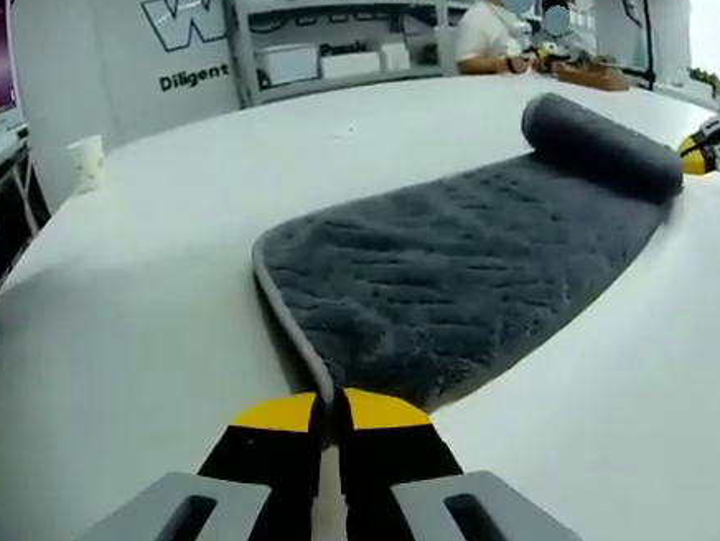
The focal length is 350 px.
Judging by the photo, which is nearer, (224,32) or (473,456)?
(473,456)

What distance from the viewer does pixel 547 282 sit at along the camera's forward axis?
16.1 cm

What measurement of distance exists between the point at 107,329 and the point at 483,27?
5.735ft

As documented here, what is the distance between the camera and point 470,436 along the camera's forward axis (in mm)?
116

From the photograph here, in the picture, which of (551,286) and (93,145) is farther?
(93,145)

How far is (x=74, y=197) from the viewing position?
44.2 cm

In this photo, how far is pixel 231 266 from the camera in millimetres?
224

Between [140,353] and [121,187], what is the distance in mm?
406

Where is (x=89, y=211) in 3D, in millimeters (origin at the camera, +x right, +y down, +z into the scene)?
(-363, -72, 364)

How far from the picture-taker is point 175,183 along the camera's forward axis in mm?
396

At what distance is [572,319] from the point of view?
0.501 ft

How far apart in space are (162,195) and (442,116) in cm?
46.0

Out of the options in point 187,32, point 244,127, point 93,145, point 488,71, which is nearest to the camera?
point 93,145

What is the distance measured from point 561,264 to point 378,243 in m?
0.11

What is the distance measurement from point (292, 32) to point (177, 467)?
289.9 cm

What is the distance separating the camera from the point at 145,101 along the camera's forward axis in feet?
6.39

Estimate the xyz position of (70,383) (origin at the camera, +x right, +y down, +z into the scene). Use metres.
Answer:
(-0.157, 0.068, 0.137)

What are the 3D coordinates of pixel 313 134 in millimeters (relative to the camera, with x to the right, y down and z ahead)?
(-70, -212, 515)

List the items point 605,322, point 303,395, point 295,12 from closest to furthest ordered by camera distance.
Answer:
point 303,395, point 605,322, point 295,12

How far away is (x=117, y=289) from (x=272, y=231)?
12.6cm

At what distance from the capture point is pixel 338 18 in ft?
7.66

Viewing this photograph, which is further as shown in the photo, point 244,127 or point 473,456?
point 244,127

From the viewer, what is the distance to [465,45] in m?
1.34
